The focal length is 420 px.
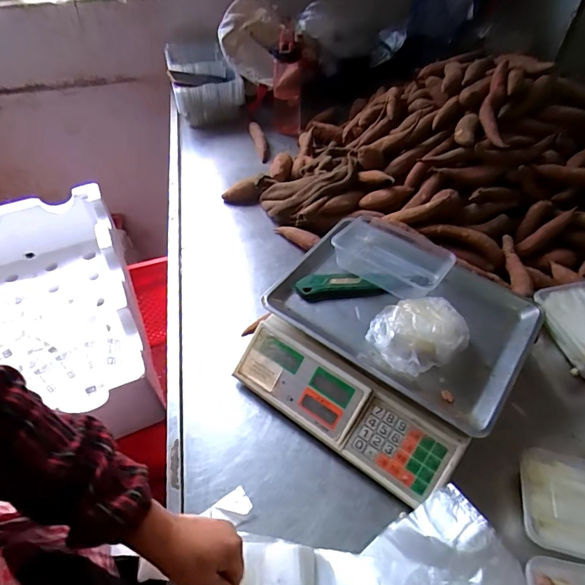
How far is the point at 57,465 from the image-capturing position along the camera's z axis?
1.093 feet

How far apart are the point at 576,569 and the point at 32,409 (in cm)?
55.9

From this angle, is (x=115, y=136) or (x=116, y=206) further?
(x=116, y=206)

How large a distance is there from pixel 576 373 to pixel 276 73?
0.913 meters

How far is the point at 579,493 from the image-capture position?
1.596 ft

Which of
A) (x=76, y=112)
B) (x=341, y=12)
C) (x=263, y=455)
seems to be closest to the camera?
(x=263, y=455)

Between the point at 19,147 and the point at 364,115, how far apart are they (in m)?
1.061

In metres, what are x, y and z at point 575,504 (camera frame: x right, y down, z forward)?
(0.326, 0.244, 0.479)

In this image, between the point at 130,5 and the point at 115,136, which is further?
the point at 115,136

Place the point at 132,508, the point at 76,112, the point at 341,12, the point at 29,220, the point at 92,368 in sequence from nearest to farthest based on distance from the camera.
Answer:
the point at 132,508, the point at 92,368, the point at 29,220, the point at 341,12, the point at 76,112

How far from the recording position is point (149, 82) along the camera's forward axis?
121.0 centimetres

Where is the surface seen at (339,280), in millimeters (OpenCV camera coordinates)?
(69, -17, 619)

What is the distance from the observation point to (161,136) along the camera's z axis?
1339 millimetres

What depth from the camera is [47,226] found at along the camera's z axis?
951mm

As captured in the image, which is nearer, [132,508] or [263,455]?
[132,508]

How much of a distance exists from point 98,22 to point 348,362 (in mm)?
1140

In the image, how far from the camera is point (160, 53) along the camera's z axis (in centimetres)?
113.6

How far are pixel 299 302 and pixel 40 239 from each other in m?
0.696

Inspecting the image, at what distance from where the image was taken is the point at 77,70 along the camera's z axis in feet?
3.831

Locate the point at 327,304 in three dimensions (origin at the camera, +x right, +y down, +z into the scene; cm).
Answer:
(5.0, 1.8, 60.6)

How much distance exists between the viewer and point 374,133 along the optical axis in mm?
862

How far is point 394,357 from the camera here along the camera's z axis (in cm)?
51.9

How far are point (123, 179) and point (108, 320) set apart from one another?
73.6cm
